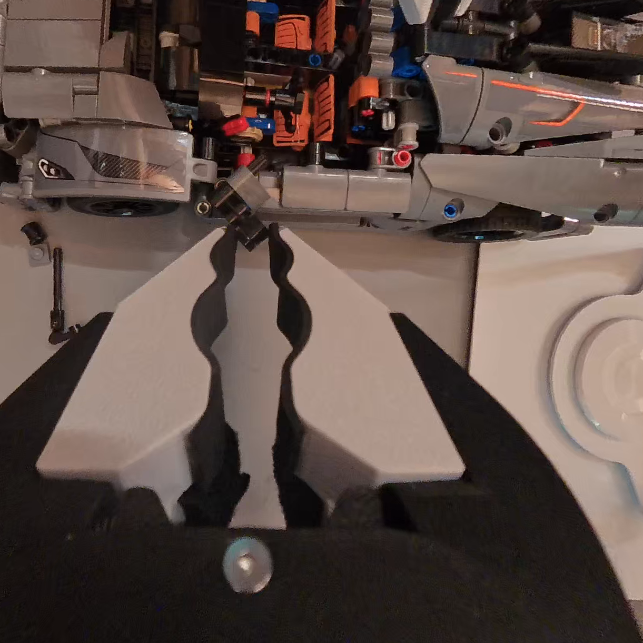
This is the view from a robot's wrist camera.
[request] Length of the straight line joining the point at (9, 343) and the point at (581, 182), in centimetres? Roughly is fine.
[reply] 24cm
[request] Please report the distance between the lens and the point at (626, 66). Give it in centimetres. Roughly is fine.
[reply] 16cm
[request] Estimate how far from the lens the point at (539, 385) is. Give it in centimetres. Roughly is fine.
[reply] 24cm
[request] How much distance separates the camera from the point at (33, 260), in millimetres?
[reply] 163mm
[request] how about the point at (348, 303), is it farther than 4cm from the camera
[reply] yes
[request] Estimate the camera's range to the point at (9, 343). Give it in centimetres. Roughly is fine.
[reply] 16cm
